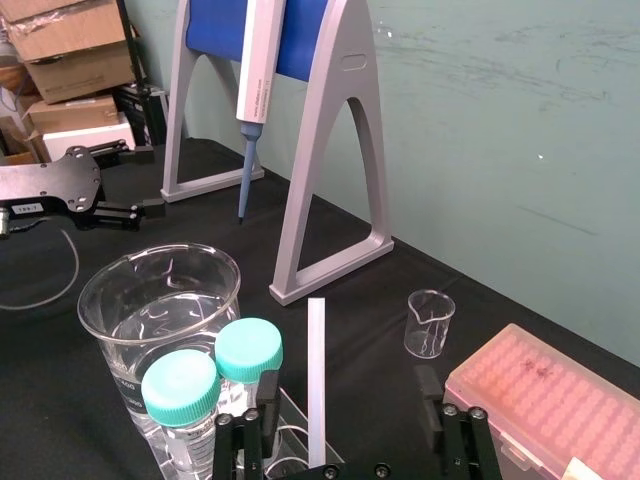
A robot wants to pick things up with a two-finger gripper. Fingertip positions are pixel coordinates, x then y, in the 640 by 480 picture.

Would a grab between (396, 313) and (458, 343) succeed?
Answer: Yes

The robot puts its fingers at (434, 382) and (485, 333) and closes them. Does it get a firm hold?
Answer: No

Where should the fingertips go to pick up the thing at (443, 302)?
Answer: [[392, 320], [459, 338]]

